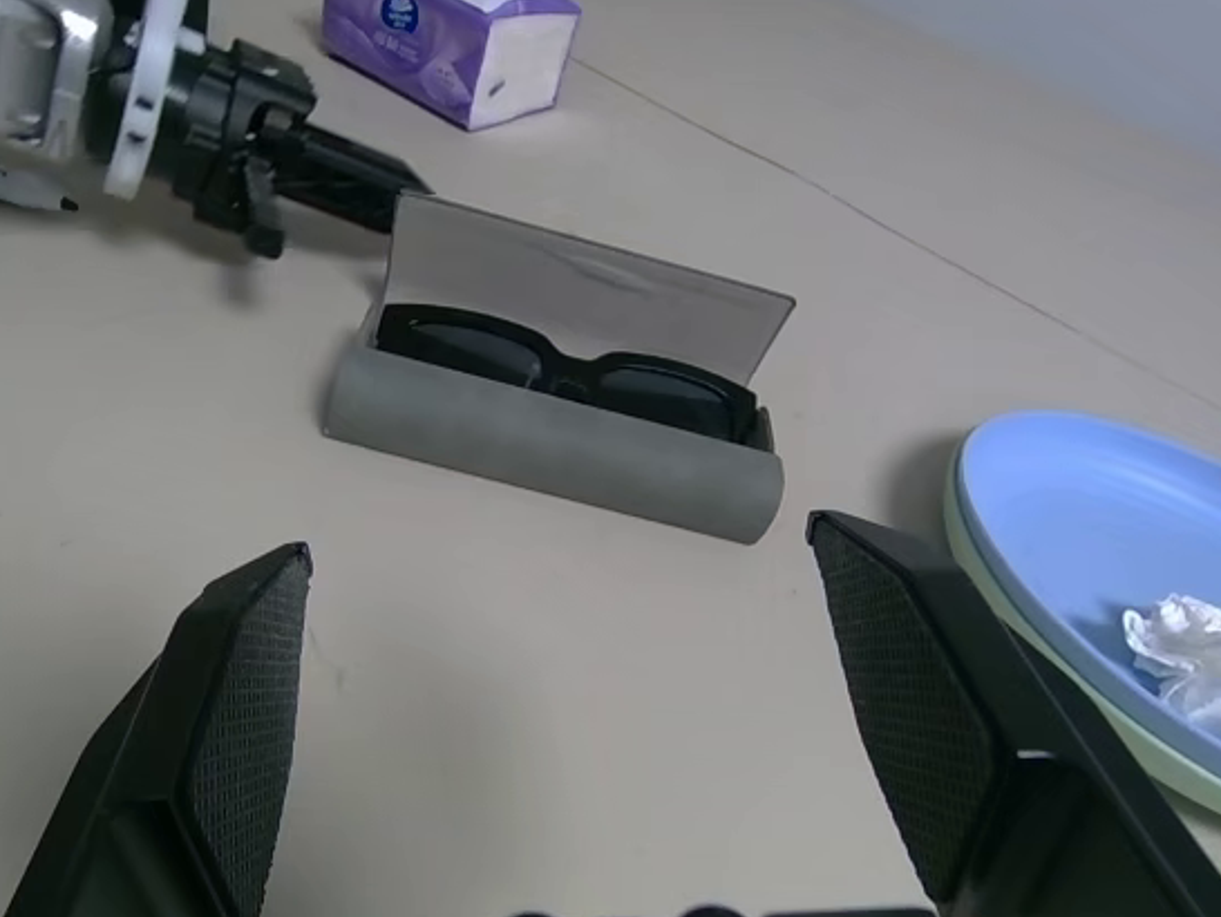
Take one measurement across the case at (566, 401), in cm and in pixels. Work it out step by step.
Actual span ≈ 9.1 cm
Endpoints: (542, 491), (609, 248)
Span in pixels = √((609 − 542)² + (491 − 248)²) = 252 px
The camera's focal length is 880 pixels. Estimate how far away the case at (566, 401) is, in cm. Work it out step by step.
Distance = focal length × actual span ÷ span in pixels = 880 × 9.1 ÷ 252 = 31.8 cm
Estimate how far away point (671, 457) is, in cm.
30.0
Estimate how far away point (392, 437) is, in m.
0.298
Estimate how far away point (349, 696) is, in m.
0.238
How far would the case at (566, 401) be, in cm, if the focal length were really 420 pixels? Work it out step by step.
Distance = focal length × actual span ÷ span in pixels = 420 × 9.1 ÷ 252 = 15.2 cm
